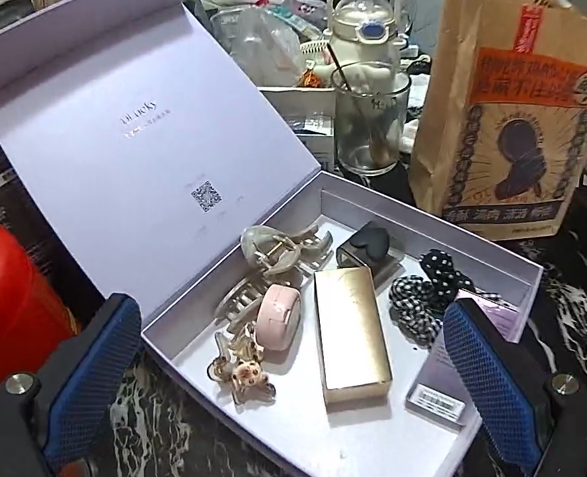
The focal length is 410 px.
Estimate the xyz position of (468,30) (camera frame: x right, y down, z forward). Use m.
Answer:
(0.122, -0.139, 0.234)

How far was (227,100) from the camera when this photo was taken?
344 mm

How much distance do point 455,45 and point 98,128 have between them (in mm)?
283

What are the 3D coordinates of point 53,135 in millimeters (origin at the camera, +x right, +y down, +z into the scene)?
(-184, -73, 263)

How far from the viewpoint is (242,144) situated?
34.1cm

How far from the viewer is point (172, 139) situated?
1.018 feet

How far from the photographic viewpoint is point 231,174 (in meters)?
0.329

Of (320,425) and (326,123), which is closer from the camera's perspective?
(320,425)

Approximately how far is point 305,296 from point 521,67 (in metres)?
0.255

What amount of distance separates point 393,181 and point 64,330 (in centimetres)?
36.3

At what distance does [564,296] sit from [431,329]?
153mm

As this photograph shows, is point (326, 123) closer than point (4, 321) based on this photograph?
No

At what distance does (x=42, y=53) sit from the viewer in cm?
25.7

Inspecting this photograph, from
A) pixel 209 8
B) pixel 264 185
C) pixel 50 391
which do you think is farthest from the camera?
pixel 209 8

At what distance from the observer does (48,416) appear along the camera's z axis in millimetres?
66

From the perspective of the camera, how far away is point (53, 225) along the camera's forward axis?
0.830ft

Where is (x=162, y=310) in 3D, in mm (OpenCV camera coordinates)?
(-94, 54, 280)

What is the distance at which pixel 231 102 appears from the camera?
34.5 centimetres

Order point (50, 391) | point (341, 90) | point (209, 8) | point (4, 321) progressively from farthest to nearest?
point (209, 8) → point (341, 90) → point (4, 321) → point (50, 391)

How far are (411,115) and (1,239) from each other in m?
0.504

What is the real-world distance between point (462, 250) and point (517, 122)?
11.7 cm

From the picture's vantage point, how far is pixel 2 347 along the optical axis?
0.190 meters

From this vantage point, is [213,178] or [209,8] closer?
[213,178]
